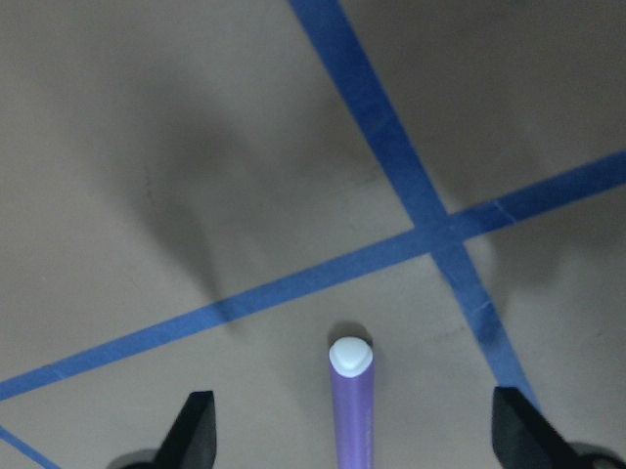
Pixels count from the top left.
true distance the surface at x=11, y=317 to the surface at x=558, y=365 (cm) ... 20.6
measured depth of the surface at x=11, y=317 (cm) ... 17.8
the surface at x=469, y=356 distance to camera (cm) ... 16.1
